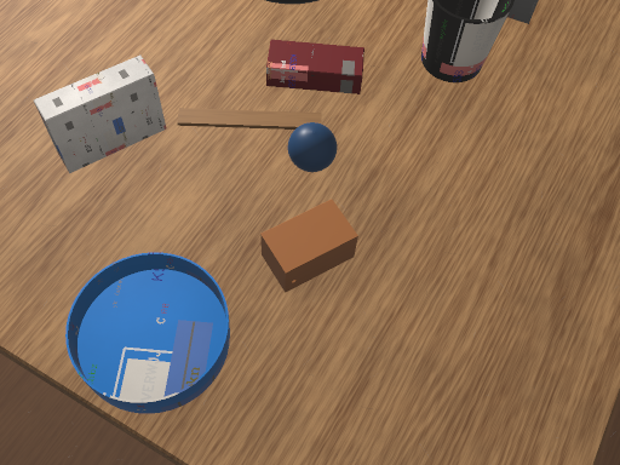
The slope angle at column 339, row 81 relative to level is 90 degrees.
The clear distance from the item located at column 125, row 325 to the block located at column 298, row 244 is 48 millimetres.
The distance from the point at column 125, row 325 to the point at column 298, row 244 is 146 millimetres.
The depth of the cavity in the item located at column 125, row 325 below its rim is 25 millimetres.
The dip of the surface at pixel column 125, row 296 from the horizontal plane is 0 degrees.
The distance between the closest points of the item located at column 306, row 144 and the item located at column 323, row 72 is 61 millimetres.
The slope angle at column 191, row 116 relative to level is 2 degrees.
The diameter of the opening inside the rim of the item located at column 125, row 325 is 114 millimetres.
